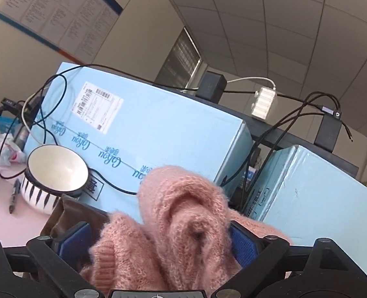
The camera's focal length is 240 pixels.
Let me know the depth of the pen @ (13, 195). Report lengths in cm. Roughly 33.0 centimeters.
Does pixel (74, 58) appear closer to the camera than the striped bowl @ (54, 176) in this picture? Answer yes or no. No.
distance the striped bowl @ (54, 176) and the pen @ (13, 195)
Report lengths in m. Roughly 0.082 meters.
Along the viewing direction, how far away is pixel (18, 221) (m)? Roughly 0.284 meters.
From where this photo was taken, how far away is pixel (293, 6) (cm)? Roughly 188.1 centimeters.
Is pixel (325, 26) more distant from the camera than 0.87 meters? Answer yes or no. Yes.
